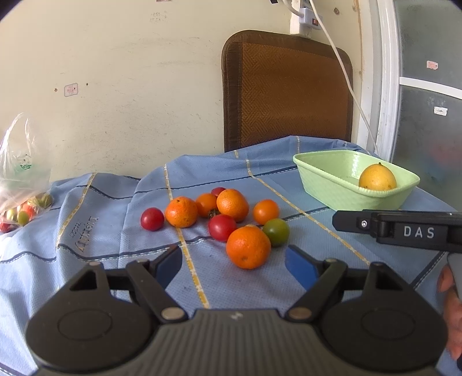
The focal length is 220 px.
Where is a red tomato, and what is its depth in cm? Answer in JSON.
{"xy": [222, 227], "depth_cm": 21.0}
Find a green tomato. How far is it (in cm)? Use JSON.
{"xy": [276, 232], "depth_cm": 20.0}
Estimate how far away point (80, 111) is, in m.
0.316
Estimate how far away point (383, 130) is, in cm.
47.7
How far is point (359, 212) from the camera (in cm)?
15.0
